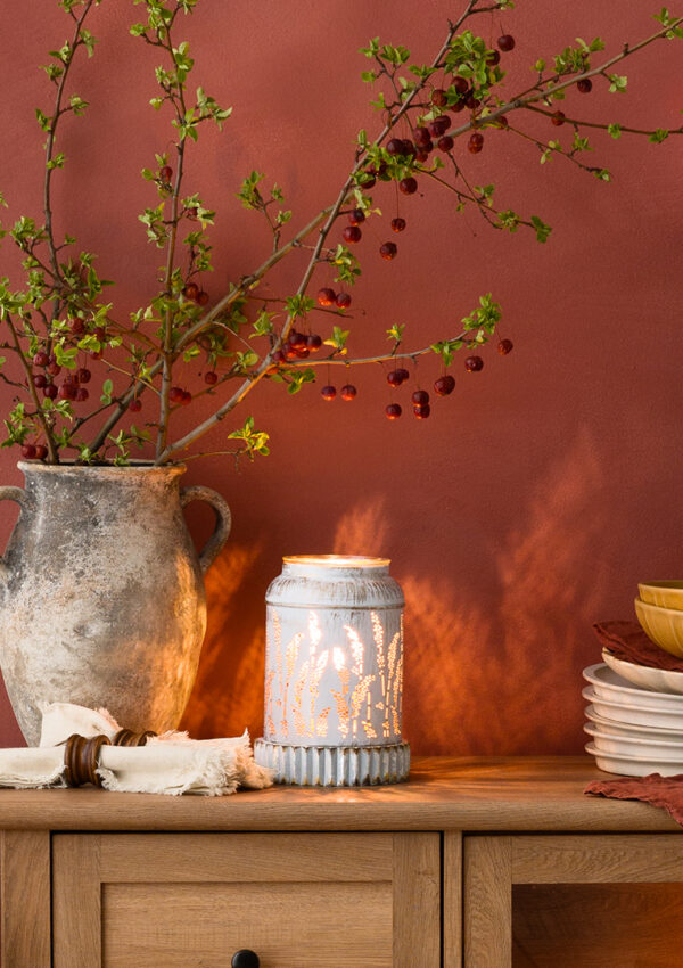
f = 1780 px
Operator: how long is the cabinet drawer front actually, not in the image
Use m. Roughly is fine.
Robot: 0.3
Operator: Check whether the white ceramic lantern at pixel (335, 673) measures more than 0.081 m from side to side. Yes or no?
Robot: yes
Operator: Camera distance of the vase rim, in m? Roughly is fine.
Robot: 1.6
